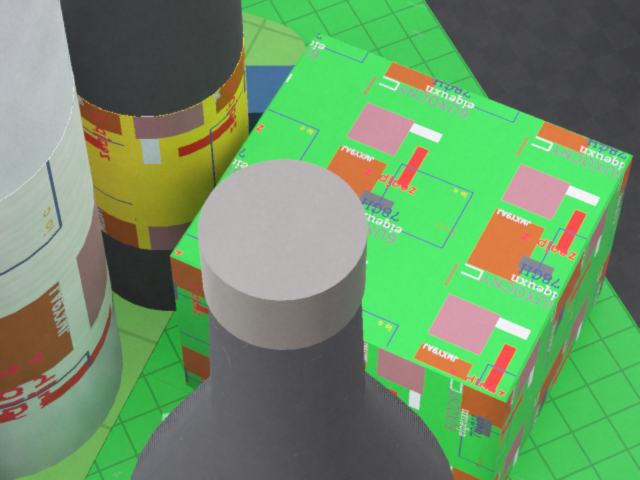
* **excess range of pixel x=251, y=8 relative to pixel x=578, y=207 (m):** 0.156
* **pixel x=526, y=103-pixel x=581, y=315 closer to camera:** pixel x=581, y=315
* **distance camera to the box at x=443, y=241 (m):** 0.590
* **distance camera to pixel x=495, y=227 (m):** 0.592
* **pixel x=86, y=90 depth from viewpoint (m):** 0.575
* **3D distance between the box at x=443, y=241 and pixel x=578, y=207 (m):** 0.045
